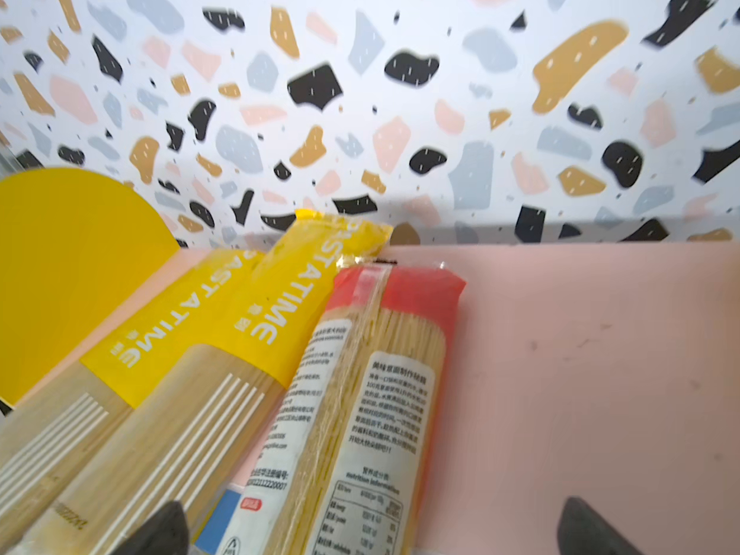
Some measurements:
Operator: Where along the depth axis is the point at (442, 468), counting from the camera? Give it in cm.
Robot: 18.4 centimeters.
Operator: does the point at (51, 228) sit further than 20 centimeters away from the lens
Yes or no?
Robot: Yes.
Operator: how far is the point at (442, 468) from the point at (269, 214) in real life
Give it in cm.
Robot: 40.4 centimeters.
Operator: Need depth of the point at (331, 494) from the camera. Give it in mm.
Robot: 158 millimeters.
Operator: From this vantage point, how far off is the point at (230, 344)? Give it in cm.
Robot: 24.7 centimeters.
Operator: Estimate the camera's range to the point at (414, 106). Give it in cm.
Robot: 37.9 centimeters.
